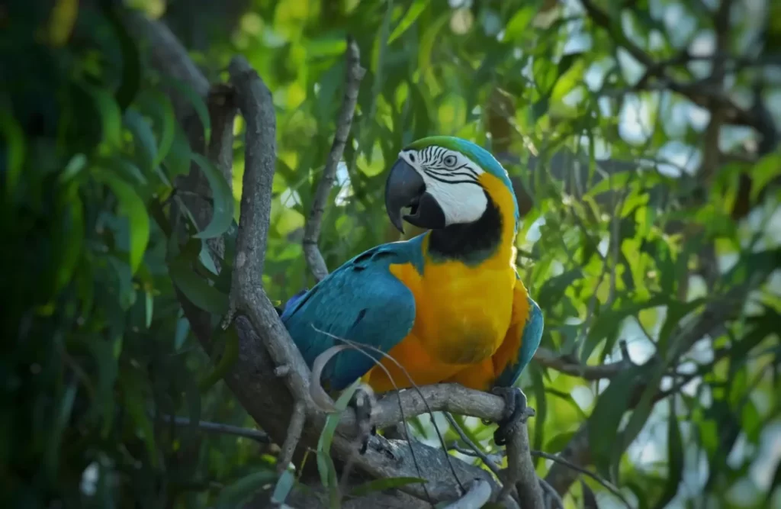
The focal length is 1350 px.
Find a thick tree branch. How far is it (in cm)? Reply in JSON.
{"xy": [255, 244], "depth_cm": 144.3}
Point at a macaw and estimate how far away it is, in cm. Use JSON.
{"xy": [430, 286], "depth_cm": 155.0}
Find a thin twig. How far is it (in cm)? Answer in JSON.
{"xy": [332, 161], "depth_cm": 166.0}
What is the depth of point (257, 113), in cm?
162.2
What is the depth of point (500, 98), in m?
2.08
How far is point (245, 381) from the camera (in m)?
1.45
